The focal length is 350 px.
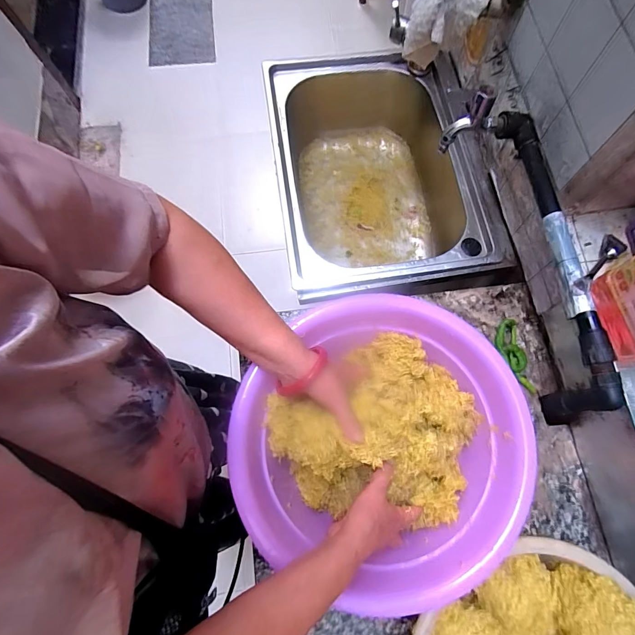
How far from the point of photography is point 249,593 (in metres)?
0.308

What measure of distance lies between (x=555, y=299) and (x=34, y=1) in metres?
2.364

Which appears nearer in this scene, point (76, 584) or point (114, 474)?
point (76, 584)

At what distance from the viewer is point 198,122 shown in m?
1.642

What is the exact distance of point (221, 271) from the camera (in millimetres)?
372

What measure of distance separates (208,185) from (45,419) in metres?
1.527

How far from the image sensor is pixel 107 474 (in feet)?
0.807

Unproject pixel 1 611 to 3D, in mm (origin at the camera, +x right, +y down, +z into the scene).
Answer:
(-137, 130, 158)

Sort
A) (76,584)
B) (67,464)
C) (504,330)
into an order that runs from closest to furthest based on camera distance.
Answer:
(76,584) < (67,464) < (504,330)

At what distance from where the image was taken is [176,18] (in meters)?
1.670

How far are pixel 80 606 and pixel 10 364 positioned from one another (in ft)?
0.402

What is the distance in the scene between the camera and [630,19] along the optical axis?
0.353 m

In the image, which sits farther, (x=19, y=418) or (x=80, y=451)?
(x=80, y=451)

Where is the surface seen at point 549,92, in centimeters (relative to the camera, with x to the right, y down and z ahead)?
(32.0, -30.6, 47.8)

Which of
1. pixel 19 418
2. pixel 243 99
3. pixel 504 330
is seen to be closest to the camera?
pixel 19 418

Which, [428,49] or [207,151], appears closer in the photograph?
[428,49]

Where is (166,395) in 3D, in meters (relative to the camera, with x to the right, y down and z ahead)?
(-0.118, 0.063, 0.287)

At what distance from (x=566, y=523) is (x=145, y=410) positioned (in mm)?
564

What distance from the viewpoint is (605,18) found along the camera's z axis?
0.382m

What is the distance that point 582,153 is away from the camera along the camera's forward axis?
17.06 inches

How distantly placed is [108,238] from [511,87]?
61.6 cm

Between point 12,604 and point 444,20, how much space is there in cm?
74.4

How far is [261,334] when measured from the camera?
0.383m
